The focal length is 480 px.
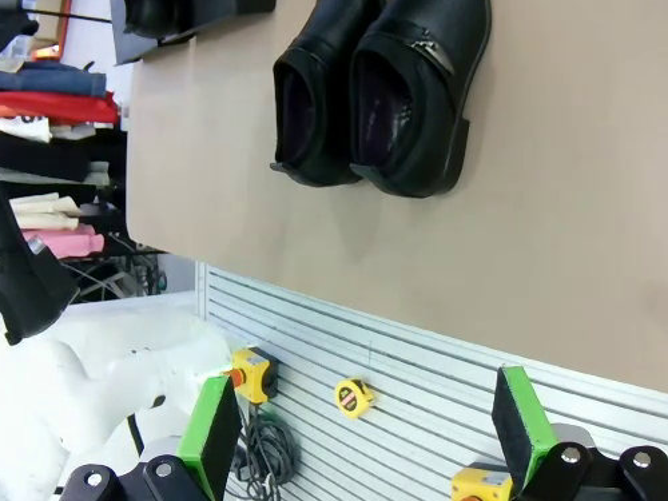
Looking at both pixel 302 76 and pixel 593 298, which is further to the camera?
pixel 302 76

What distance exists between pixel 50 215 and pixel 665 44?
6.012 ft

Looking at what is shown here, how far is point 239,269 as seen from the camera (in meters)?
0.69

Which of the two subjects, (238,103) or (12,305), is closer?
(12,305)

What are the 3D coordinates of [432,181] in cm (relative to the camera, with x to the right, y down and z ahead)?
(8.1, -5.8, 39.6)

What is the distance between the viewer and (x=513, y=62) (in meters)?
0.38

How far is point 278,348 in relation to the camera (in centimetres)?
87.3

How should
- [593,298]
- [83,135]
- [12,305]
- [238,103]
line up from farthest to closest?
[83,135], [238,103], [12,305], [593,298]

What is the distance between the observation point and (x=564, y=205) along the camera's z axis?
0.36 metres

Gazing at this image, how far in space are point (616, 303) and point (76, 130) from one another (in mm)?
1832

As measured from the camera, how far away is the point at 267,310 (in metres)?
0.89

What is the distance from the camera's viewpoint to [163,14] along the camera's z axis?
0.61 meters

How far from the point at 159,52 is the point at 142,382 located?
627mm

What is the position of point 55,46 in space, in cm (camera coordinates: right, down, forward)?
(-350.9, -251.5, 499.9)

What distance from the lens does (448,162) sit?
0.40m

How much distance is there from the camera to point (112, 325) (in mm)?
1852

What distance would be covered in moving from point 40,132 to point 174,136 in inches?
39.98

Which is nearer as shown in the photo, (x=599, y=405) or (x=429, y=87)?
(x=429, y=87)

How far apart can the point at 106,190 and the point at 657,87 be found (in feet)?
6.12

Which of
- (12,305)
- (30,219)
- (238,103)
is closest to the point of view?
(12,305)

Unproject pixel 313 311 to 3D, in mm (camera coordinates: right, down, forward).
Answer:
(-34, 101, 796)

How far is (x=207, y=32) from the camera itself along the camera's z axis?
2.373 ft

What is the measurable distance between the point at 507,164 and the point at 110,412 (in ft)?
2.44
